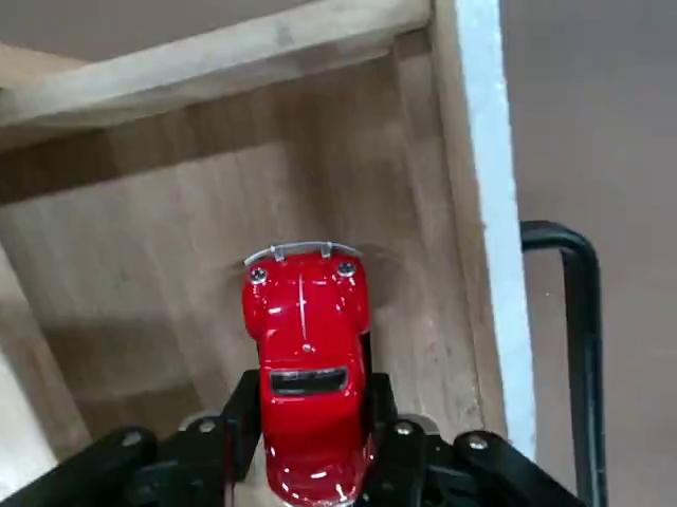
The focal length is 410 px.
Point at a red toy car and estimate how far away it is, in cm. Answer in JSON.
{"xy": [304, 300], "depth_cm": 13.5}
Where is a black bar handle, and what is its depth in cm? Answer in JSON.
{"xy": [540, 235], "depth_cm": 12.9}
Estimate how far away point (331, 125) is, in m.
0.15
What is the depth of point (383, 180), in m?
0.15
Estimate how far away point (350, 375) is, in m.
0.13
